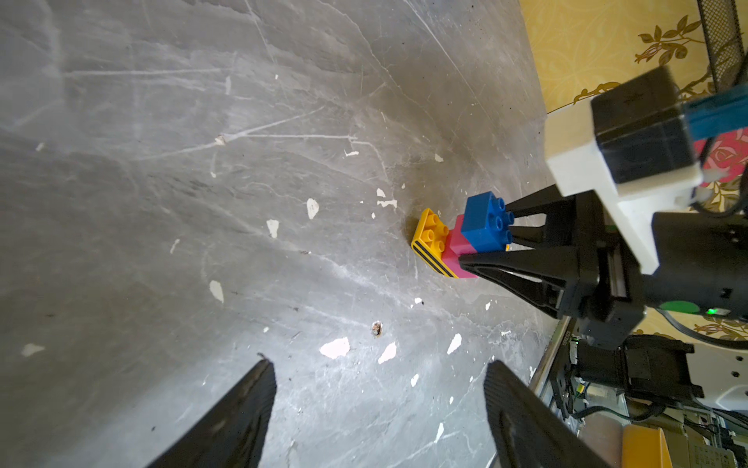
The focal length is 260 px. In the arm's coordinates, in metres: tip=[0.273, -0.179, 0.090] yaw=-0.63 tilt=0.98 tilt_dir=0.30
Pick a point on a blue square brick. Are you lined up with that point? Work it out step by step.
Blue square brick: pixel (484, 222)
Spot straight below the gripper: (286, 346)
Gap right in the image ≈ 0.110 m
Gap up in the image ≈ 0.075 m
Image right, in the arm's axes = (cos(yaw), sin(yaw)) = (cos(-0.63), sin(-0.63)) = (0.808, -0.589)
Image up, in the arm's axes = (-sin(yaw), cos(yaw)) = (0.589, 0.808)
Move = gap right × image right + gap up × image up = 0.110 × (0.808, -0.589) + 0.075 × (0.589, 0.808) = (0.133, -0.004) m
Target = tip + move = (0.273, -0.179) + (0.133, -0.004) = (0.406, -0.183) m
Distance to move = √(0.133² + (-0.004)²) = 0.133 m
Lined up (within 0.02 m)? 0.133 ≥ 0.02, so no
